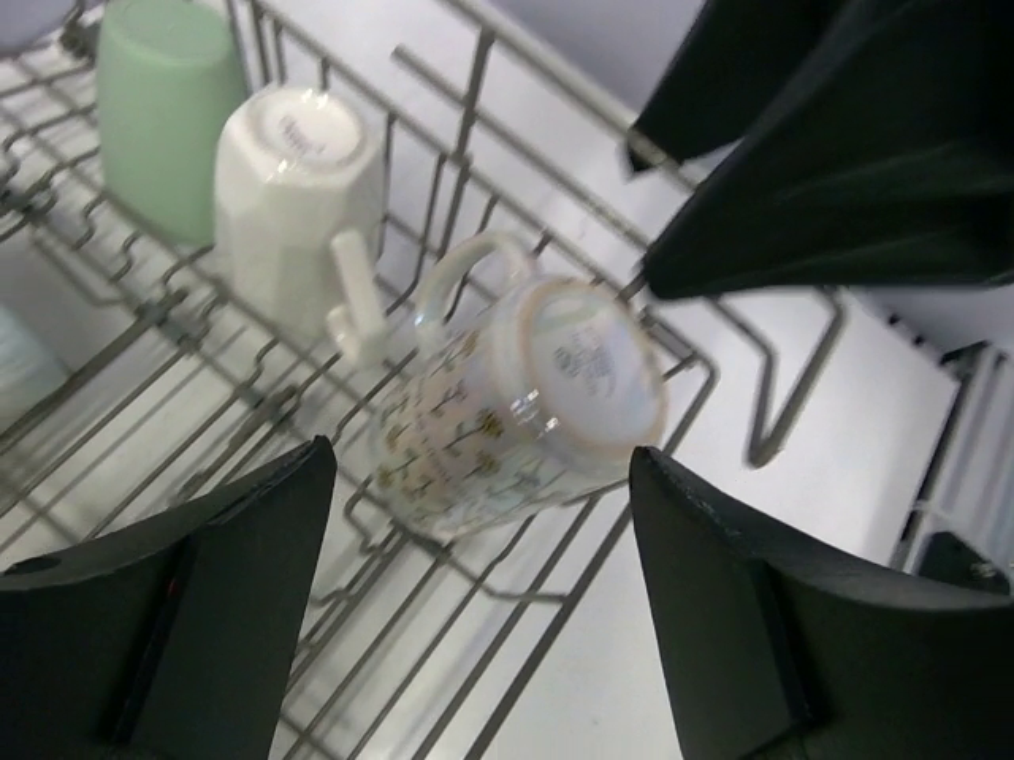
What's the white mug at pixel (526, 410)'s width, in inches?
My estimate is 5.1 in.
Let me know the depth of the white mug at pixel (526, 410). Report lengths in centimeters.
21.3 cm.
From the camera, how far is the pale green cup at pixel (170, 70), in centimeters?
It's 26.7 cm away.
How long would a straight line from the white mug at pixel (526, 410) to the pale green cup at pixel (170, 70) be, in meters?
Looks like 0.219 m.
